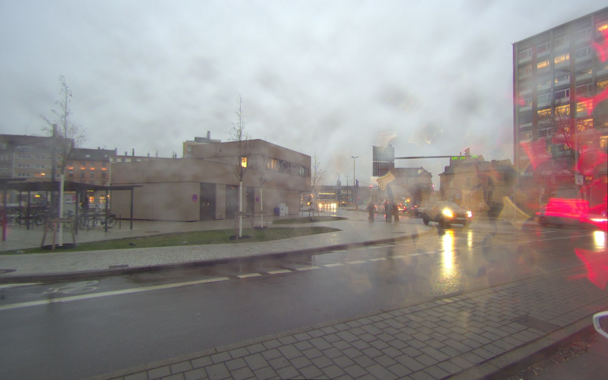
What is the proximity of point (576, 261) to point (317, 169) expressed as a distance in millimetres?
20720

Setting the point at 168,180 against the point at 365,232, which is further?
the point at 168,180

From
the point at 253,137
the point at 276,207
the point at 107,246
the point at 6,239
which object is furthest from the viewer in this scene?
the point at 276,207

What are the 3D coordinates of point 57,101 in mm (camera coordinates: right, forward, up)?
(-8899, 11138, 3108)

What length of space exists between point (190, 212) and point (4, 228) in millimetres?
9889

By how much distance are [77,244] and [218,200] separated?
14.0 m

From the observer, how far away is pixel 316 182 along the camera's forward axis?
86.2ft

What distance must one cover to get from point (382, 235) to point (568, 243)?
19.9 feet

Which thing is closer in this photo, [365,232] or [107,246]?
[107,246]

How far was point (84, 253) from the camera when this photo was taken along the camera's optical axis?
8.90 meters

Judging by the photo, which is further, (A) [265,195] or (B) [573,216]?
(A) [265,195]

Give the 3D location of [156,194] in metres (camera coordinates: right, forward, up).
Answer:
(-11.64, 24.21, -0.20)

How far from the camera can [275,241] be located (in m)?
10.8

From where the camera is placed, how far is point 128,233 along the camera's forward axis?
50.9 feet

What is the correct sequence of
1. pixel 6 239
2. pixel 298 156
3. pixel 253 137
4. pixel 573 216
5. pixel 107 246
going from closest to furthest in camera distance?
1. pixel 107 246
2. pixel 6 239
3. pixel 573 216
4. pixel 253 137
5. pixel 298 156

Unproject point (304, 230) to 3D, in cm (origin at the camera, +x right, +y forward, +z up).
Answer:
(-9, 1641, -191)

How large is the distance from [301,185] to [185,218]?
19.6 m

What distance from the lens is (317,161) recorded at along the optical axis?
26.4 metres

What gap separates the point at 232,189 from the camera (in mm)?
27873

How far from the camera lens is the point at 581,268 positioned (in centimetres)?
603

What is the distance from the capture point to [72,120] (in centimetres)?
1168

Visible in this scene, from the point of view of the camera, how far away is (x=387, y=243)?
1084 cm

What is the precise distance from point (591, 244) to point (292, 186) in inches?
1183
